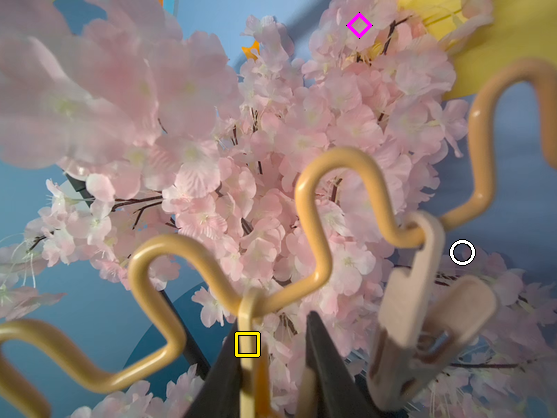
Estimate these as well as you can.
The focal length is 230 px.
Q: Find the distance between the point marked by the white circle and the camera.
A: 26.4 centimetres
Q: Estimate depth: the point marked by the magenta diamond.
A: 18.6 centimetres
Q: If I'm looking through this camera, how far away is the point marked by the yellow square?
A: 8.2 centimetres
